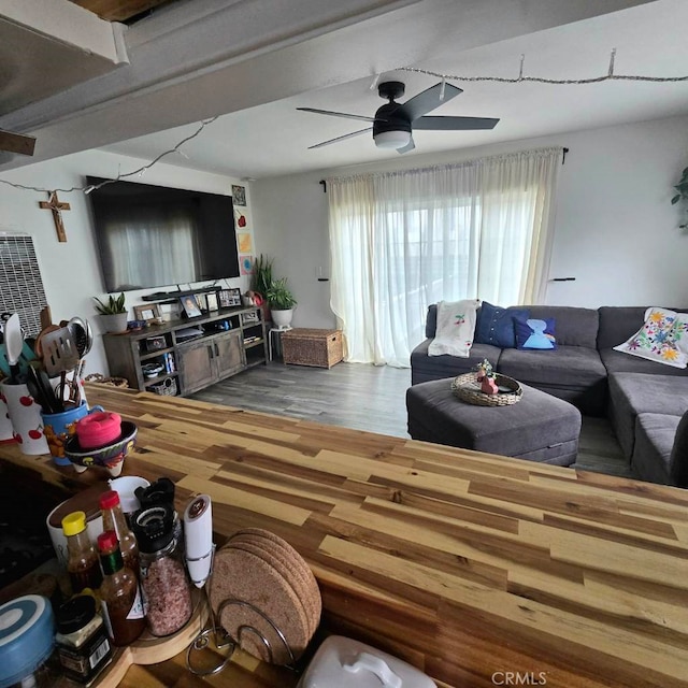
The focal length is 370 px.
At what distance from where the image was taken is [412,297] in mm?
4242

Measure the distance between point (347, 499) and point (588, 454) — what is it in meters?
2.36

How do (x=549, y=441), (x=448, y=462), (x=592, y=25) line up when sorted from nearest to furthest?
1. (x=448, y=462)
2. (x=592, y=25)
3. (x=549, y=441)

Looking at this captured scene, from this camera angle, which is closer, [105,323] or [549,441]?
[549,441]

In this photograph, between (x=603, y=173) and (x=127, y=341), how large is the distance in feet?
14.7

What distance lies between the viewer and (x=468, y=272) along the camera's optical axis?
394 centimetres

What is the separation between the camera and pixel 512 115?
9.14 ft

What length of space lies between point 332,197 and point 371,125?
161 cm

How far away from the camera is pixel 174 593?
1.93 ft

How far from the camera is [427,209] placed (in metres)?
3.98

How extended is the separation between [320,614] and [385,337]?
157 inches

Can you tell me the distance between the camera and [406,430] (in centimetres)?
283

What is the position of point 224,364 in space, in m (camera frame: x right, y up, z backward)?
(-1.33, -0.23, -4.05)

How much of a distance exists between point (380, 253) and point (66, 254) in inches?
118

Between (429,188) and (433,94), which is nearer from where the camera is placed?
(433,94)

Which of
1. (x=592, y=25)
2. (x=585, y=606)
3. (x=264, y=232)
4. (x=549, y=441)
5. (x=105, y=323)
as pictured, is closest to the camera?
(x=585, y=606)

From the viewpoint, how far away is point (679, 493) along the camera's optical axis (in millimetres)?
746

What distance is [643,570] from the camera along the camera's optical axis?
1.86 feet

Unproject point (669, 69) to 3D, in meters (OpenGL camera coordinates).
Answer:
(1.84, 1.55, -2.07)

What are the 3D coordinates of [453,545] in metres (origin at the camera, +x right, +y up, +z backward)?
(0.19, -0.34, -0.62)

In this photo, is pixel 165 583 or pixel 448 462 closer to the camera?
pixel 165 583

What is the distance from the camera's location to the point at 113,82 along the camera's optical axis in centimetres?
79

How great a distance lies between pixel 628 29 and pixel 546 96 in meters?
0.82
